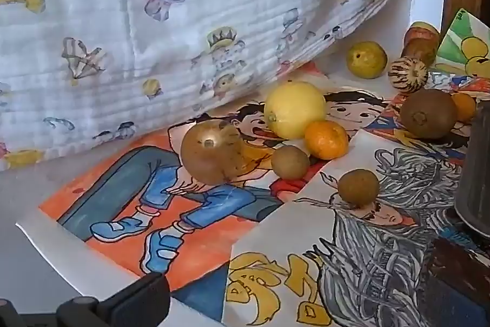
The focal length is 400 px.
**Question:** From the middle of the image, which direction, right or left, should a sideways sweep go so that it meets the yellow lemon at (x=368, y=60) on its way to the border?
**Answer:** right

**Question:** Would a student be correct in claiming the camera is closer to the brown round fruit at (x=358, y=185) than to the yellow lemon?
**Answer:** yes

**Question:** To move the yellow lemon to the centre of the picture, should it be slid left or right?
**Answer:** left

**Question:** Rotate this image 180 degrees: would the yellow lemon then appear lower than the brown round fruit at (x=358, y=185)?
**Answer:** yes

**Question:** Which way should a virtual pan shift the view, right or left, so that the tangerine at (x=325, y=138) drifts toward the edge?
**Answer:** left

